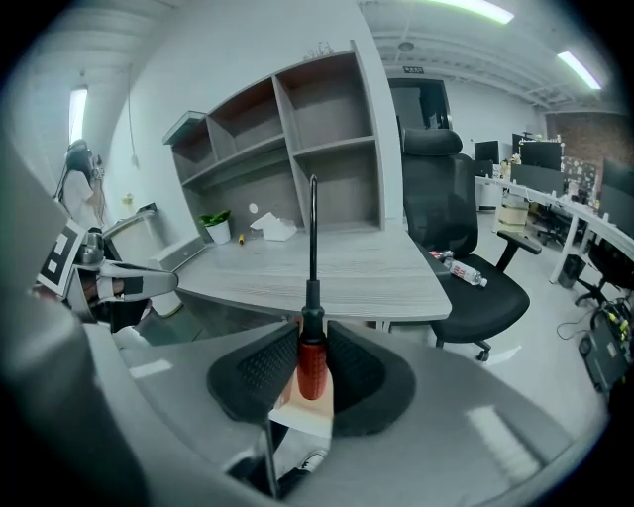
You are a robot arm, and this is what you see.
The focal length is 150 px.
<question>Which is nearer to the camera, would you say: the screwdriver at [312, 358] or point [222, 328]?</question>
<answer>the screwdriver at [312, 358]</answer>
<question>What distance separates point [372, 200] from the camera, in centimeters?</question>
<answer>54.2 cm</answer>
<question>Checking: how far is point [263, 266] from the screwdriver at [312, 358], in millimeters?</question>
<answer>336 mm</answer>
